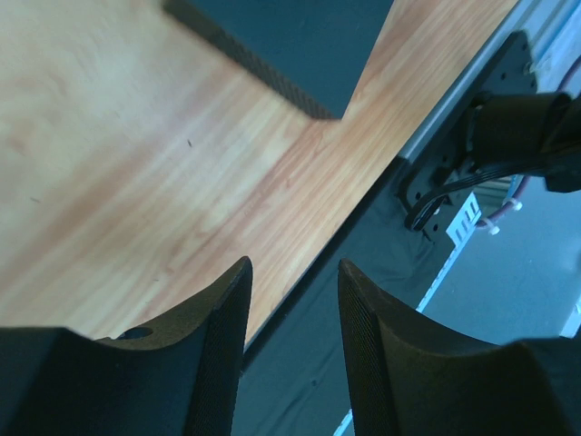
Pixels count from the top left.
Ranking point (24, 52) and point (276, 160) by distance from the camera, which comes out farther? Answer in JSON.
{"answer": "point (276, 160)"}

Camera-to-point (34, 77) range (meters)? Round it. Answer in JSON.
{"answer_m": 0.14}

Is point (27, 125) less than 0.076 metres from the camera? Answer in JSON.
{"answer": false}

